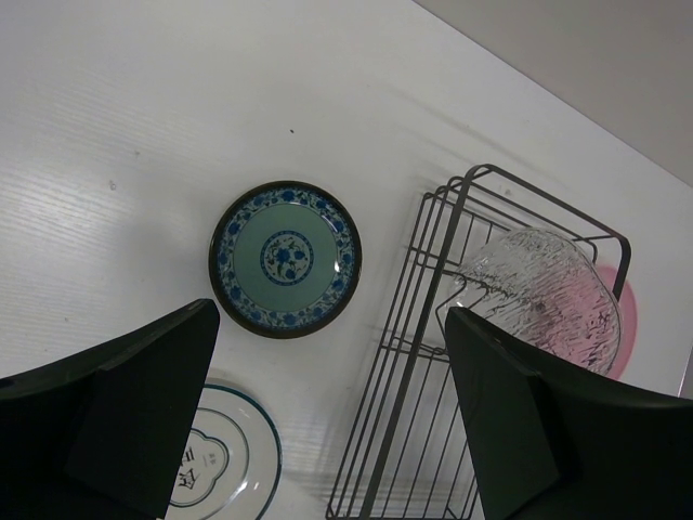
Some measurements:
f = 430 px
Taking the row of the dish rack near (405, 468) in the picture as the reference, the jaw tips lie above it.
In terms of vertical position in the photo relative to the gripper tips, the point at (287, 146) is further up.
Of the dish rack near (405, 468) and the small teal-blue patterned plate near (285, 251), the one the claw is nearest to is the small teal-blue patterned plate.
